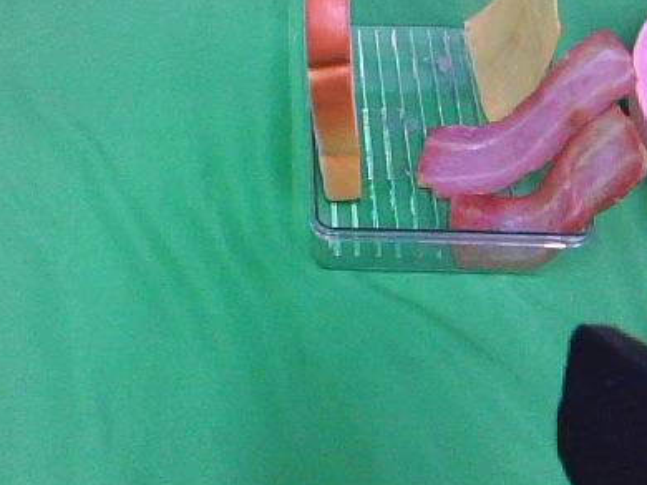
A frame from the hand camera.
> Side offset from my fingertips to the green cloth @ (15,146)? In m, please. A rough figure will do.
From here, 0.12 metres to the left.
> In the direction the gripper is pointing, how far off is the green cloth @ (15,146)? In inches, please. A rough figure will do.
Something like 14 inches.
